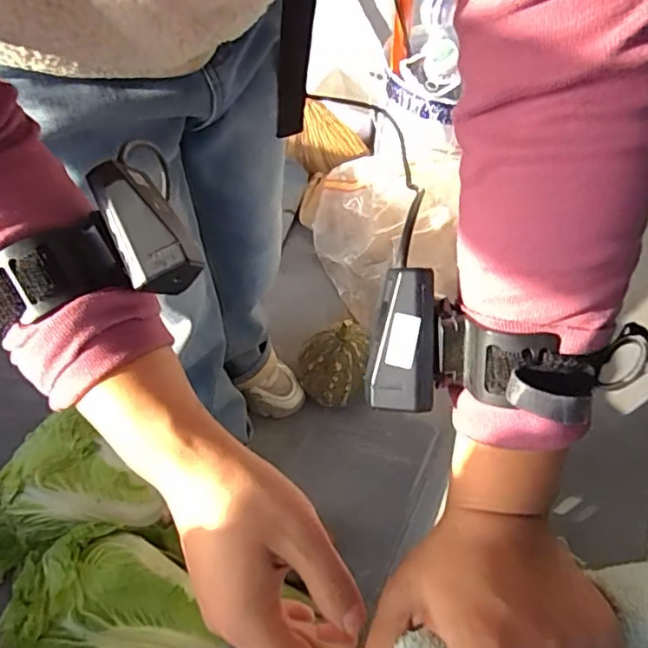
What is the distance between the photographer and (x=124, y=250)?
281 mm

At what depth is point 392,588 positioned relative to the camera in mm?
269

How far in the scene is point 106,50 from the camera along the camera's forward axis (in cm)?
28.3

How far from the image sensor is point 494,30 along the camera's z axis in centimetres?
20.5

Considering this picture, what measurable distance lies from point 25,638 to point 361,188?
1006 millimetres

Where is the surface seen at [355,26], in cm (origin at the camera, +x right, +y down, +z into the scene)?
(7.7, -72.7, 139.4)

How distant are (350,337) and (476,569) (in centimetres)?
76.0

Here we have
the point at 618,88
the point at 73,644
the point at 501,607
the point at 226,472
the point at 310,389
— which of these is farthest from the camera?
the point at 310,389

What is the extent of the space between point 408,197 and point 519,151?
1.030 metres

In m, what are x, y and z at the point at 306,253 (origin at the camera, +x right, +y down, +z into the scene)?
(-0.041, -0.167, 1.363)

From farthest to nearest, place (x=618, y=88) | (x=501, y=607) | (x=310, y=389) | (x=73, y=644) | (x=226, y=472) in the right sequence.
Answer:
(x=310, y=389)
(x=73, y=644)
(x=226, y=472)
(x=501, y=607)
(x=618, y=88)

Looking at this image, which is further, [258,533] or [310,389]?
[310,389]

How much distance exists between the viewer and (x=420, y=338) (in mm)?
268

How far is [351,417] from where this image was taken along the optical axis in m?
1.084

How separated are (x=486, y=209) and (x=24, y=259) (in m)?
0.208

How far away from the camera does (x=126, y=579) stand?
2.532 feet

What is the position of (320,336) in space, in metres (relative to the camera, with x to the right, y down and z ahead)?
(-0.006, 0.022, 1.030)

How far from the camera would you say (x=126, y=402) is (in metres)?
0.271

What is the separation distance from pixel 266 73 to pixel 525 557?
1.645 ft

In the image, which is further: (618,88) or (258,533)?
(258,533)

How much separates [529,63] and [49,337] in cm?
23.2

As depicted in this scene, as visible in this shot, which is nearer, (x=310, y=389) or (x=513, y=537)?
(x=513, y=537)

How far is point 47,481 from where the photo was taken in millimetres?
823
